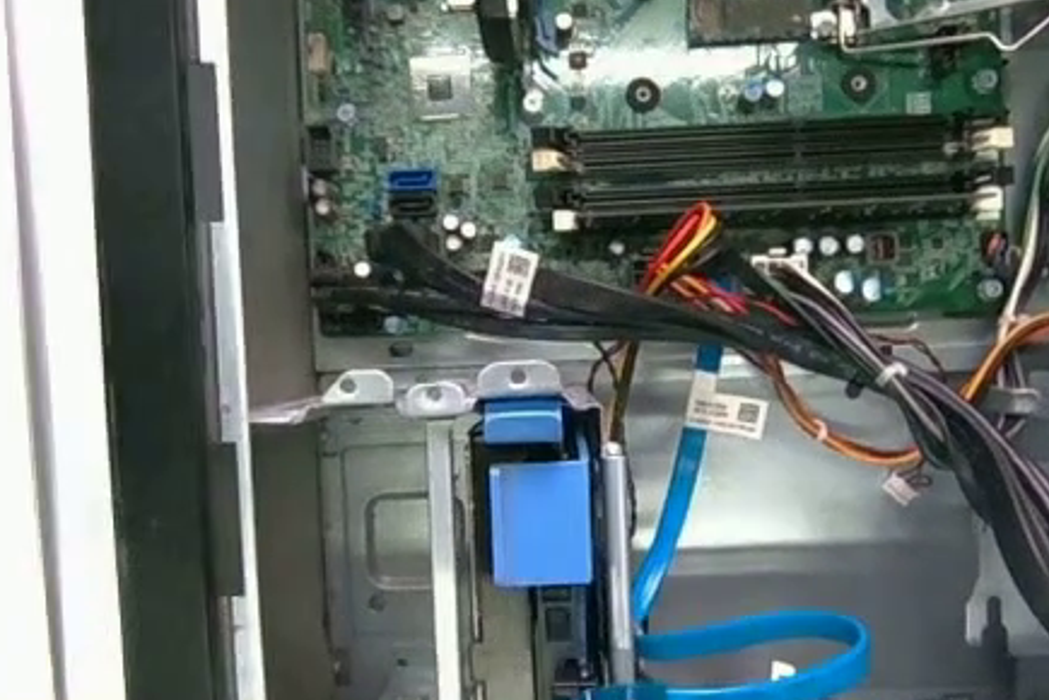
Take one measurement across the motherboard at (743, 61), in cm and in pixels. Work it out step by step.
Real size ≈ 24.3 cm
Opposite edges: (305, 61), (1001, 61)
Size in pixels = 1001 - 305 = 696 px
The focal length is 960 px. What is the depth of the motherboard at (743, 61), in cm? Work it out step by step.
Depth = focal length × real size / size in pixels = 960 × 24.3 / 696 = 33.5 cm
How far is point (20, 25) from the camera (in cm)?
36.4
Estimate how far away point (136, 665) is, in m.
0.191
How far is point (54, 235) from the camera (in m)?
0.368
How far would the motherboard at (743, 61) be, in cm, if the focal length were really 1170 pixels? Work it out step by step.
Depth = focal length × real size / size in pixels = 1170 × 24.3 / 696 = 40.8 cm
